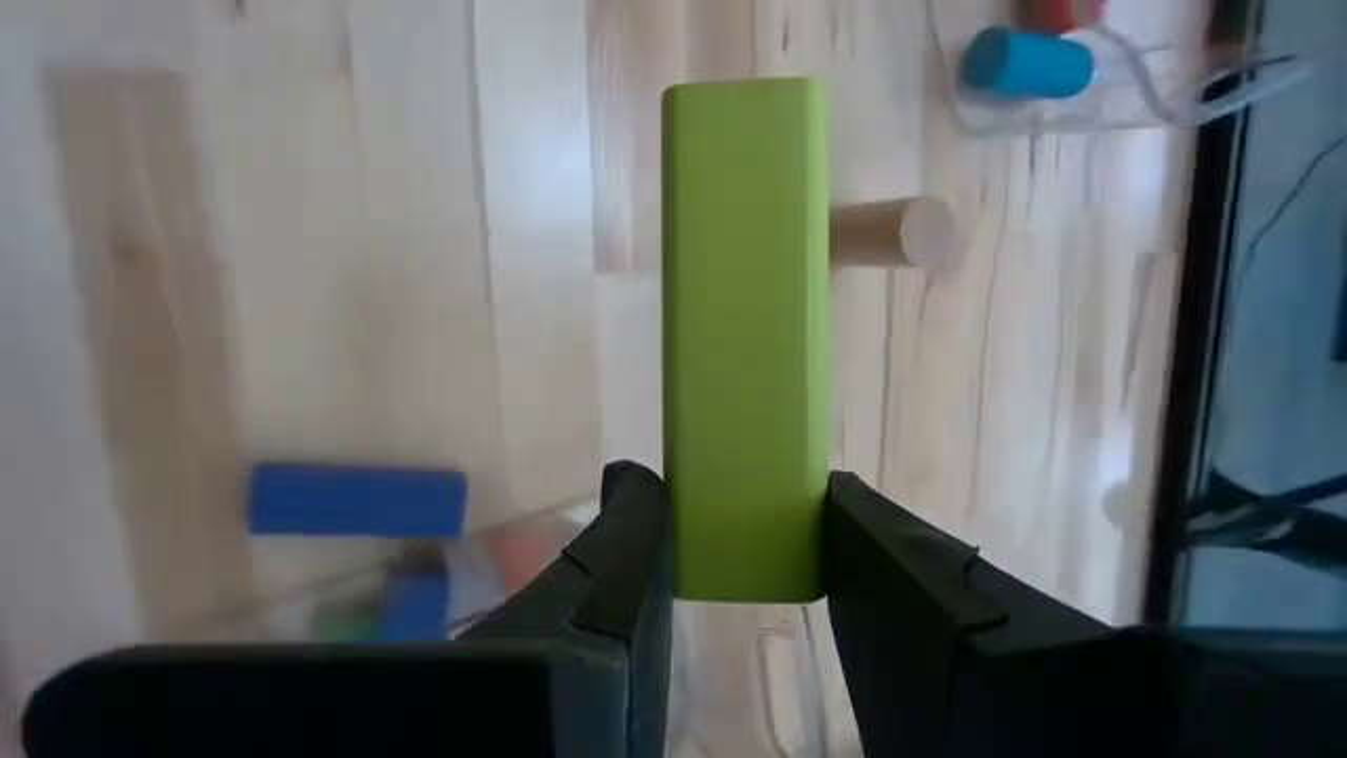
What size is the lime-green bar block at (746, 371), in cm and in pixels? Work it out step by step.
Real size ≈ 7.3 cm
Edge pixels: (746, 81), (746, 601)
Apparent size = 601 − 81 = 520 px
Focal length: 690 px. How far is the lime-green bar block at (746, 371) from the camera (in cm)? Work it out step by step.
Distance = focal length × real size / apparent size = 690 × 7.3 / 520 = 9.7 cm
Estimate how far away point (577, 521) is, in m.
0.310
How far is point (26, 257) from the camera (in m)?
0.217
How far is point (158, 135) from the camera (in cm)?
22.5
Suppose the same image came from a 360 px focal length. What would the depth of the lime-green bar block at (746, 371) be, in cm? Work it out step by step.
Distance = focal length × real size / apparent size = 360 × 7.3 / 520 = 5.1 cm
